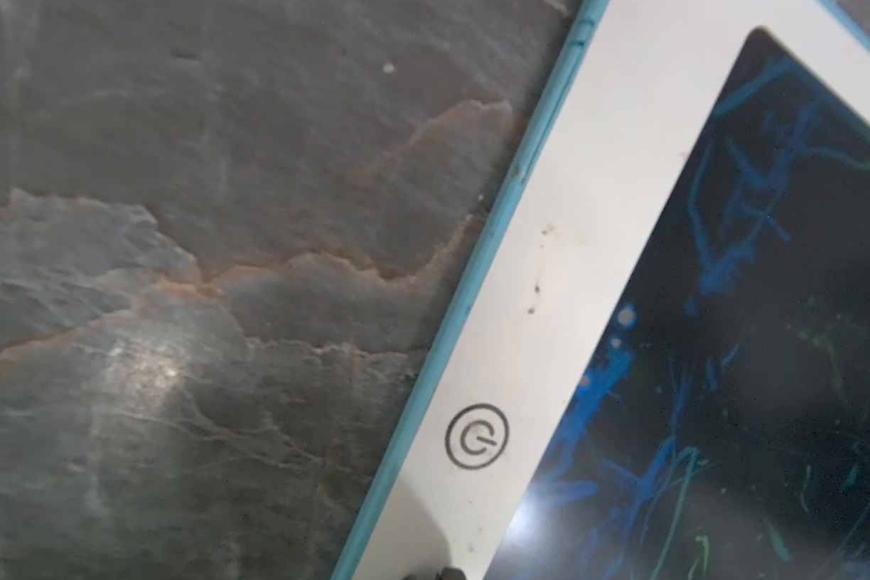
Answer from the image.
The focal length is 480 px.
The round button measures 1.3 cm across.
